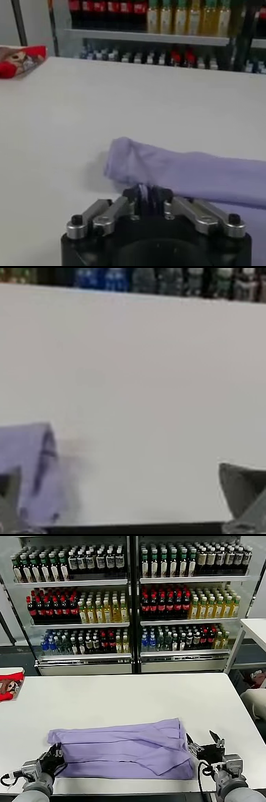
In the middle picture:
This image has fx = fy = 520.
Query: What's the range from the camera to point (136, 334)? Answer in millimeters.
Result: 514 millimeters
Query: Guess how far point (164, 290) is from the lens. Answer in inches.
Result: 56.2 inches
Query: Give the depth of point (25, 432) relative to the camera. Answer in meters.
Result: 0.361 meters
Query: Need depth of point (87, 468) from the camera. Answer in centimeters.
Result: 34.4 centimeters
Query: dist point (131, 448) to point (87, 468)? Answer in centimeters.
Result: 3.8 centimeters
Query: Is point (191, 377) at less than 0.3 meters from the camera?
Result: No
